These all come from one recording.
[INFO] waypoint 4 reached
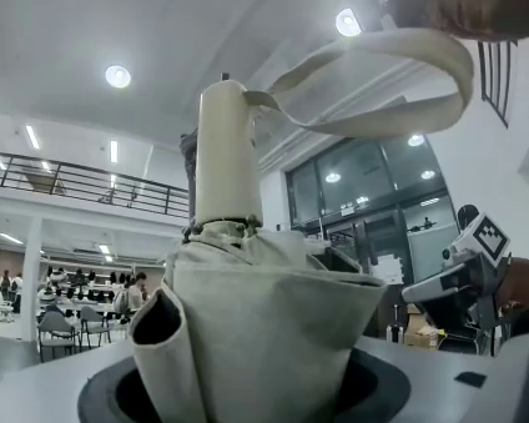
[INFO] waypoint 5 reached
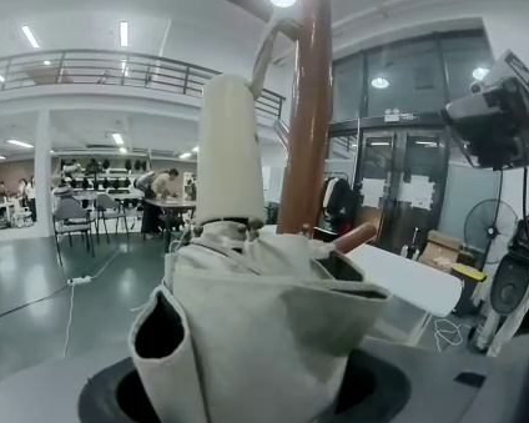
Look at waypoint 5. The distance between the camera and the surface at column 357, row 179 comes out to three hundred sixty-eight centimetres.
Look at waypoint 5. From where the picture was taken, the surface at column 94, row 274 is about one hundred fifty-three centimetres away.
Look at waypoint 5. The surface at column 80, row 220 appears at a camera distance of one hundred ninety-nine centimetres.
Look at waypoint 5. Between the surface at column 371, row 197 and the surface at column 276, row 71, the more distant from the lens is the surface at column 276, row 71.
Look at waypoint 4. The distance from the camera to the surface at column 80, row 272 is two hundred sixty-five centimetres.
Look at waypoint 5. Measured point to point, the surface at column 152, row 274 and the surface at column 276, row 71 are five hundred eighty-two centimetres apart.
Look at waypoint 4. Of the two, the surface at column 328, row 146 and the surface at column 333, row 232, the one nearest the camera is the surface at column 333, row 232.
